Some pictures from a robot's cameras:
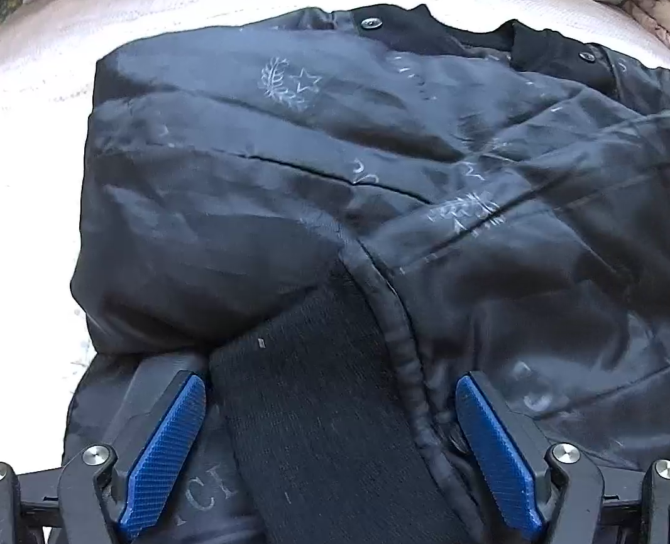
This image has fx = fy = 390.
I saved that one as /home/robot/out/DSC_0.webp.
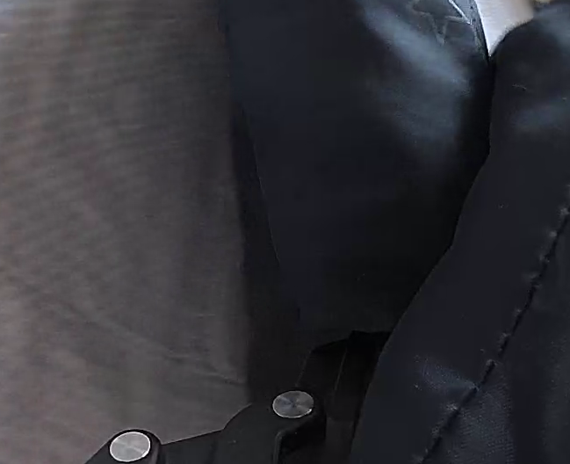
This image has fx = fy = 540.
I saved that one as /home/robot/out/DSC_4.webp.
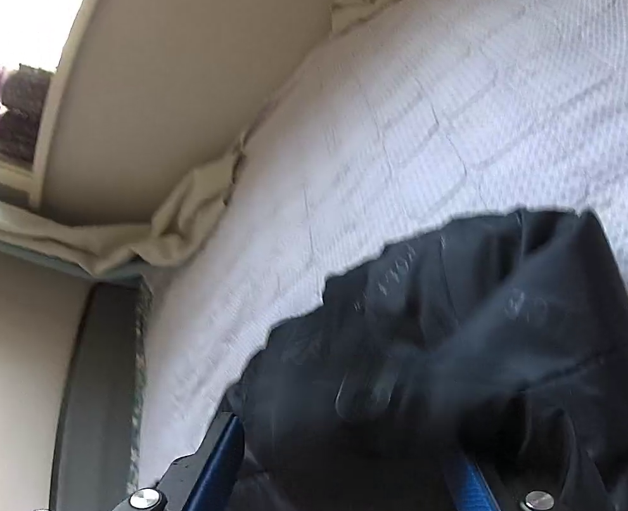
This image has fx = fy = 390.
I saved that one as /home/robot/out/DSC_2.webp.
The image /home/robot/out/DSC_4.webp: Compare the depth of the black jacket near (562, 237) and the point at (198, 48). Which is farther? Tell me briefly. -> The point at (198, 48) is further.
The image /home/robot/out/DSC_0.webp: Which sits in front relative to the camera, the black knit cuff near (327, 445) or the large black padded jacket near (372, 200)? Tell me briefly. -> The black knit cuff is closer.
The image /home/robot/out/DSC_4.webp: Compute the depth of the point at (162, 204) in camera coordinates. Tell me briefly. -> That's 22.0 cm.
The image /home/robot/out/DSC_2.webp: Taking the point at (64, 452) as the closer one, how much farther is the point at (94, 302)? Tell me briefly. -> by 34.9 cm
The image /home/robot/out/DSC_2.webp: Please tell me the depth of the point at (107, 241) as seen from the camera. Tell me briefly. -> 103.8 cm from the camera.
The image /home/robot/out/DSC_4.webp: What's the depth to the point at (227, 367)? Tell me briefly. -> Its depth is about 23.3 cm.
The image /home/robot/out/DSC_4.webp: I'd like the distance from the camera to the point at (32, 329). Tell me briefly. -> It's about 17.4 cm away.
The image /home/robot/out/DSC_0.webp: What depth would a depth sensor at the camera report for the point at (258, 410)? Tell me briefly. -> Maybe 11.0 cm.
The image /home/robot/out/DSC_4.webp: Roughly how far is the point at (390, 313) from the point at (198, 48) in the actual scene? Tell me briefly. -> Estimated: 18.2 cm.
